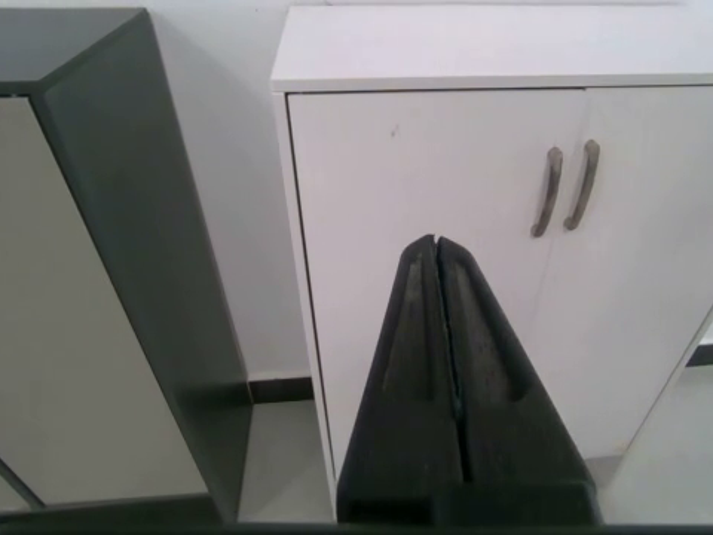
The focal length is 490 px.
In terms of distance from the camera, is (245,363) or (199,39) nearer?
(199,39)

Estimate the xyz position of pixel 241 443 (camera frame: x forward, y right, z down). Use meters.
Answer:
(0.915, -0.210, 0.327)

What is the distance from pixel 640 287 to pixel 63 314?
62.7 cm

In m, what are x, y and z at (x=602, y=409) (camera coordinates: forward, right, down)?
(0.689, 0.366, 0.211)

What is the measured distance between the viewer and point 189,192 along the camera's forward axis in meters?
0.715

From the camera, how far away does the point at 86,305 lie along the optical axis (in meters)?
0.514

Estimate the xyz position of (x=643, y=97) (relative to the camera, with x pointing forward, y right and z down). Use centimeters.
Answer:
(39.7, 24.6, -14.6)

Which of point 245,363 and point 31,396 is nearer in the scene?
point 31,396

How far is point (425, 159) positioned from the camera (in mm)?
425

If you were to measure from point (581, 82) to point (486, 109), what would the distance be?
0.081 metres

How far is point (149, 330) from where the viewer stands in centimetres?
56.0

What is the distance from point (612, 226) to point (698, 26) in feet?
0.812

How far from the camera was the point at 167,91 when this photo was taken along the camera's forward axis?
2.107 feet

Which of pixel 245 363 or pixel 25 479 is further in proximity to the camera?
pixel 245 363

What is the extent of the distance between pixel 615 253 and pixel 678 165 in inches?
4.18

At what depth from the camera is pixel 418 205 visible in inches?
17.82

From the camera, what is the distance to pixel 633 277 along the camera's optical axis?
1.719ft

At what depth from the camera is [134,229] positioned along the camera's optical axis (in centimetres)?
53.3

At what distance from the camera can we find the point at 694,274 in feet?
1.743

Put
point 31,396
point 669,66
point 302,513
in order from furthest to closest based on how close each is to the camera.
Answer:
point 302,513 → point 31,396 → point 669,66

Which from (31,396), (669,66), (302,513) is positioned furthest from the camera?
(302,513)

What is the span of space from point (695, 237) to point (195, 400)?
25.94 inches

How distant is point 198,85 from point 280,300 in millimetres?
378
